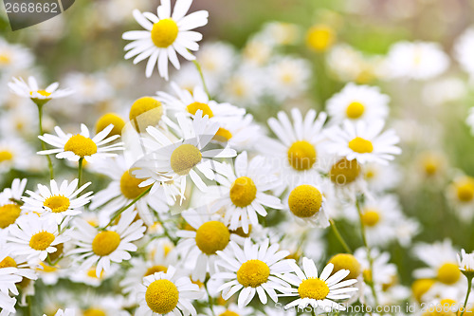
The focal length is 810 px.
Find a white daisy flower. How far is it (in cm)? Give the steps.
Pixel: (181, 154)
Endpoints: (135, 176), (218, 128)
Size in the image = √((218 - 135)² + (176 - 128)²) = 96 px
Physical size ≈ 2.3 cm
Distance = focal length · physical size / size in the image = 810 · 2.3 / 96 = 19.4 cm
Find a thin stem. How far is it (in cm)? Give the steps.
Pixel: (43, 142)
Endpoints: (37, 103), (51, 179)
Size in the image = √((51 - 37)² + (179 - 103)²) = 77 px
Physical size ≈ 2.0 cm
Distance = focal length · physical size / size in the image = 810 · 2.0 / 77 = 21.0 cm
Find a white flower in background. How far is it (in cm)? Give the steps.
Pixel: (82, 144)
Endpoints: (38, 137), (121, 144)
Size in the image = √((121 - 38)² + (144 - 137)²) = 83 px
Physical size ≈ 2.0 cm
Distance = focal length · physical size / size in the image = 810 · 2.0 / 83 = 19.5 cm
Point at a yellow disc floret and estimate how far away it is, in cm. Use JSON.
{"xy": [212, 237], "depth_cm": 19.6}
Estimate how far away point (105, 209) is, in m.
0.21
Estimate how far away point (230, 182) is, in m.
0.20
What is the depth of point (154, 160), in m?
0.19
